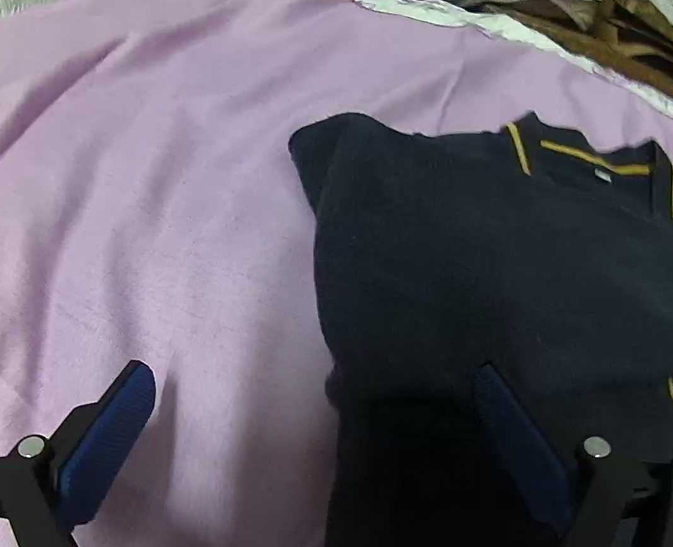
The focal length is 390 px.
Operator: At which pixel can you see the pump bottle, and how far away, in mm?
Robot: I don't see a pump bottle.
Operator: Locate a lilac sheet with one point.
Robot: (97, 221)
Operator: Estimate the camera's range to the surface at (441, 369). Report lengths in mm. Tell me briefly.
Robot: It's about 118 millimetres away.
